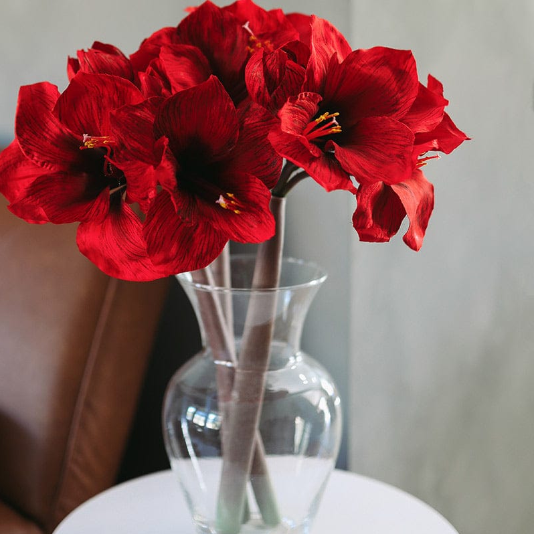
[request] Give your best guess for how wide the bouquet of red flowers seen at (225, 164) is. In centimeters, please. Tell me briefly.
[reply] 42.2 centimetres or so.
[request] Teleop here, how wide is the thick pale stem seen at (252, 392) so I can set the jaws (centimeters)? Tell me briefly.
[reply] Approximately 2.7 centimetres.
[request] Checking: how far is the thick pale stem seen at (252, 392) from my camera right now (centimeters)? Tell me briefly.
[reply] Approximately 113.9 centimetres.
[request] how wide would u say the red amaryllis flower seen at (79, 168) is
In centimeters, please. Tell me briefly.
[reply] I'd say 17.2 centimetres.
